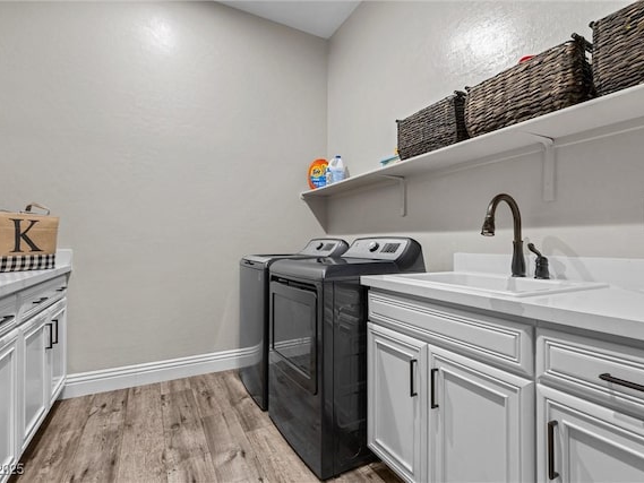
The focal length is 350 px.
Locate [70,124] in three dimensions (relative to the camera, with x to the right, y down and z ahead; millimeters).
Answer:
(-1598, -742, 2202)

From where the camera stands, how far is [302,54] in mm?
2971

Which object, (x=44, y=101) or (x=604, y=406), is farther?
(x=44, y=101)

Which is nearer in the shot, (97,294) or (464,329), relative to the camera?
(464,329)

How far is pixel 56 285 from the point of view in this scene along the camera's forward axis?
1.89m

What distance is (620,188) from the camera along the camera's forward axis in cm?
120

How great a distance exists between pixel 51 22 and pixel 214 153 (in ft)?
3.96

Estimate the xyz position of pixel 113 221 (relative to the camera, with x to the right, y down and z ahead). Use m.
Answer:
(-1.39, -0.14, 2.30)

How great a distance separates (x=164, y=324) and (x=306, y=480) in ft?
4.95

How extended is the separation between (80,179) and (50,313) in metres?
0.92

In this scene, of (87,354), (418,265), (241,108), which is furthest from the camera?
(241,108)

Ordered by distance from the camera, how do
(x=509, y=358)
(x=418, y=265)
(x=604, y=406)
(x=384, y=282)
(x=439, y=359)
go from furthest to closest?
1. (x=418, y=265)
2. (x=384, y=282)
3. (x=439, y=359)
4. (x=509, y=358)
5. (x=604, y=406)

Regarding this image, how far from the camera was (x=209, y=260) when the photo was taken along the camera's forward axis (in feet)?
8.48

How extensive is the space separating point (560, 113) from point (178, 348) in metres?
2.55

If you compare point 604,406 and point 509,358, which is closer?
point 604,406

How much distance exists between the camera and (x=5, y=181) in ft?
6.71

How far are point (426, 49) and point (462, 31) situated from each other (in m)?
0.27

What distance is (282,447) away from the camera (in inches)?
65.5

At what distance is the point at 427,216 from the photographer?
2019mm

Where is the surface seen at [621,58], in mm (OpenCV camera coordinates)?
(865, -529, 996)

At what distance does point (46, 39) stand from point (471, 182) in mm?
2672

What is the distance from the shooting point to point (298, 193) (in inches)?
116

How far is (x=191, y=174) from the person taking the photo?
2541 millimetres
